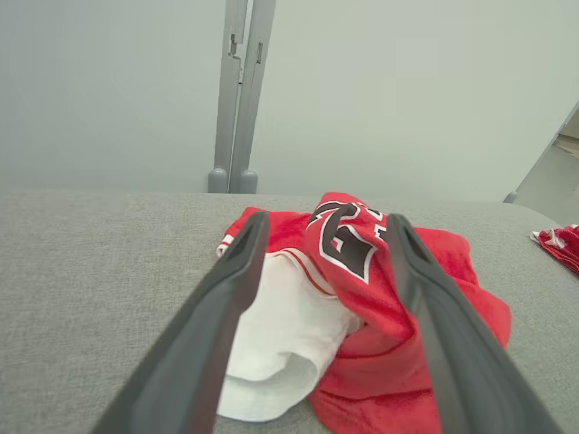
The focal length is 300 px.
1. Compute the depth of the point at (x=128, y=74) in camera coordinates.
50.9 cm
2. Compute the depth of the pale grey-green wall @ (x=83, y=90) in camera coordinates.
50.9 cm
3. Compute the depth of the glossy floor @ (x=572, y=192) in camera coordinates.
213.3 cm
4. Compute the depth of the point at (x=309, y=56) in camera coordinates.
55.5 cm
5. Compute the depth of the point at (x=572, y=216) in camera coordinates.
172.6 cm
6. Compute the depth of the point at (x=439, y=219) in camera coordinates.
41.8 cm
